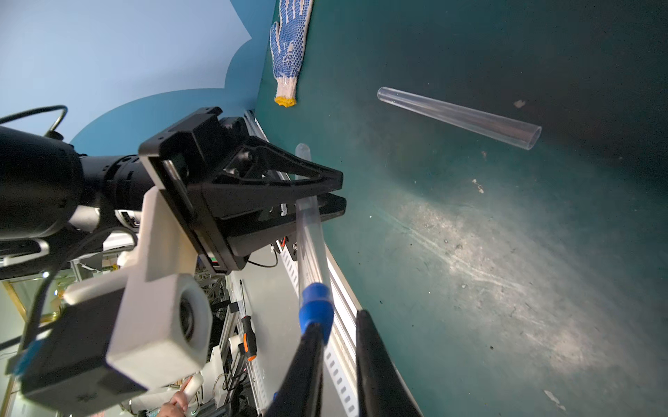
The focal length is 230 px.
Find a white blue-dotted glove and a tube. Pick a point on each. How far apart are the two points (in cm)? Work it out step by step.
White blue-dotted glove: at (288, 33), depth: about 42.1 cm
Tube: at (520, 133), depth: about 16.4 cm
Gap across the image: about 31.3 cm
Depth gap = 42.1 - 16.4 = 25.7 cm
Total distance = sqrt(gap across the image^2 + depth gap^2) = sqrt(31.3^2 + 25.7^2) = 40.5 cm
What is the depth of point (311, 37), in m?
0.369
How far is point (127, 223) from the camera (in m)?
0.168
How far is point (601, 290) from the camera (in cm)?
13.7
